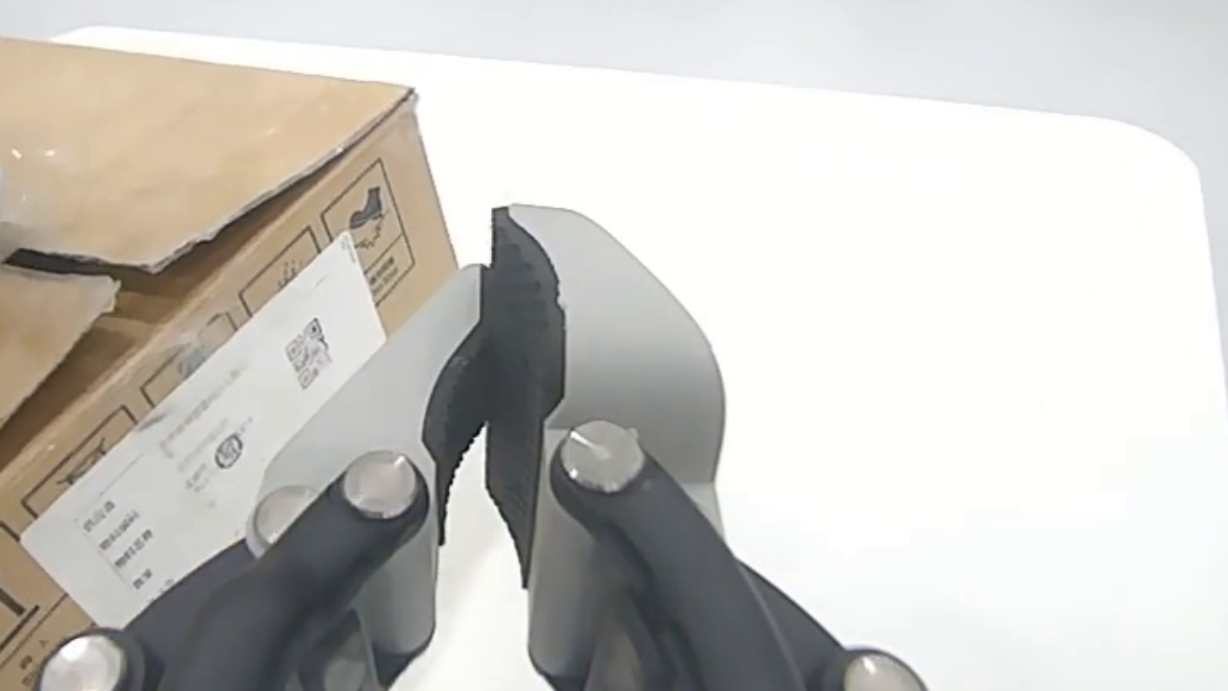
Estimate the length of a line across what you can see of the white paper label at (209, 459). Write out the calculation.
True size ≈ 12.7 cm
Opposite edges: (67, 593), (374, 305)
Size in pixels = sqrt((374 - 67)^2 + (593 - 305)^2) = 421 px
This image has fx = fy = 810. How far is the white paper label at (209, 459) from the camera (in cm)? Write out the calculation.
Distance from the camera = focal length * true size / size in pixels = 810 * 12.7 / 421 = 24.4 cm
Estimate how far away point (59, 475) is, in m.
0.201
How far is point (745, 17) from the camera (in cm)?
190.4
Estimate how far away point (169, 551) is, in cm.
23.6
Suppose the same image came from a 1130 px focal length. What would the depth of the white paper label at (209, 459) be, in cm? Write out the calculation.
Distance from the camera = focal length * true size / size in pixels = 1130 * 12.7 / 421 = 34.1 cm
